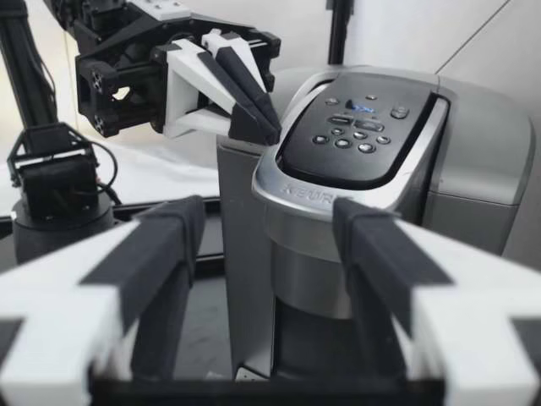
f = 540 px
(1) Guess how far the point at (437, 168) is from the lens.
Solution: Roughly 39.7 cm
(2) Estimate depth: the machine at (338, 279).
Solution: Roughly 35.5 cm
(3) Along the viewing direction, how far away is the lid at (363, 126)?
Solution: Roughly 37.3 cm
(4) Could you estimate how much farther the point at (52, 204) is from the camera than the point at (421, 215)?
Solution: Roughly 23.0 cm
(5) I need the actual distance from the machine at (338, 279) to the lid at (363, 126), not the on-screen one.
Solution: Roughly 10.7 cm
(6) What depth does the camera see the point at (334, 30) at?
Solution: Roughly 81.0 cm
